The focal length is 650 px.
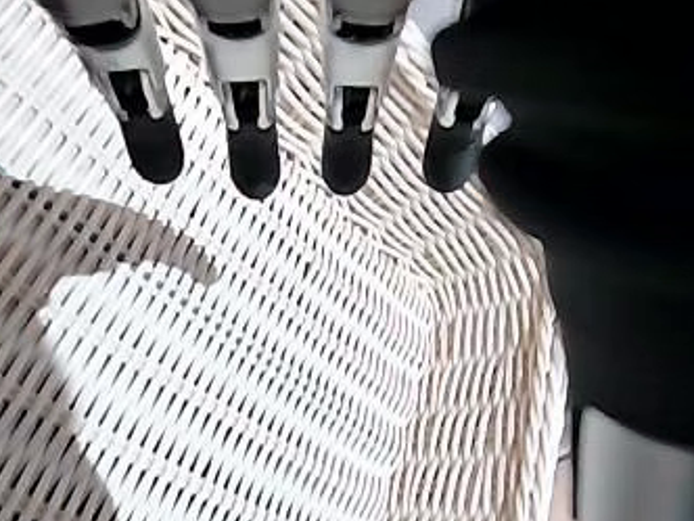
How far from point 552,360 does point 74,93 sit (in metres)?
0.211

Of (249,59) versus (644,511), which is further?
(249,59)

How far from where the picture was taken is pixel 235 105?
0.471 feet

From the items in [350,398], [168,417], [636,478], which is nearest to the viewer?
[636,478]

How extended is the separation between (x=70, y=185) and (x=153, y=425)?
0.084 metres

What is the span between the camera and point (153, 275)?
0.224 metres

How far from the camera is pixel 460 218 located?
0.301 m

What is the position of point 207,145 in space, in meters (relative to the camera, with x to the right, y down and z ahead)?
(-0.053, -0.043, 0.253)

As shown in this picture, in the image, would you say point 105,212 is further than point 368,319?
No

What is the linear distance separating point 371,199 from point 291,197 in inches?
1.52

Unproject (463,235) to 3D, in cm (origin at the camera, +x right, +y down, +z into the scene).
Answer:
(5.1, -1.0, 30.7)

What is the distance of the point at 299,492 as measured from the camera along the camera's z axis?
0.809 feet

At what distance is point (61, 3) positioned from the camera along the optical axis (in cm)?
9.2

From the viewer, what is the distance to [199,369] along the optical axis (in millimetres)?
229

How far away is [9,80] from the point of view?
0.664 feet

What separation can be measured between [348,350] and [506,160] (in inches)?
8.66

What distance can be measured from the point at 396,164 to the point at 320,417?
11.0 centimetres

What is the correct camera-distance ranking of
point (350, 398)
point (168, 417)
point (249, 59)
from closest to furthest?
point (249, 59) → point (168, 417) → point (350, 398)

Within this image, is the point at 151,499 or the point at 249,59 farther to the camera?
the point at 151,499

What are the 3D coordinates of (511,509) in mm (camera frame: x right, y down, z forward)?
(63, 96, 250)

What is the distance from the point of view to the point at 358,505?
263 millimetres

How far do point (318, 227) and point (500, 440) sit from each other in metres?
0.117

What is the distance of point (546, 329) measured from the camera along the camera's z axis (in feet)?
0.957
